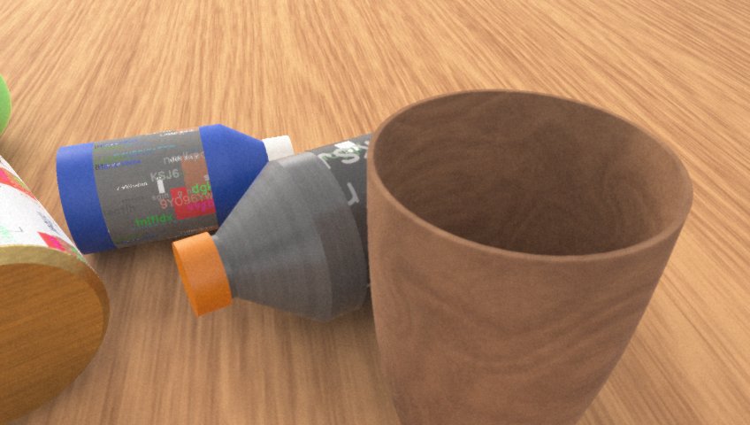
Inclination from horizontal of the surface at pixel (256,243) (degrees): 50°
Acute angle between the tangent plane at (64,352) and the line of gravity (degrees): 0°
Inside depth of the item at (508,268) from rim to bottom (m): 0.11 metres
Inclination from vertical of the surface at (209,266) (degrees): 48°
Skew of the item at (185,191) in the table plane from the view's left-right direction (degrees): 19°
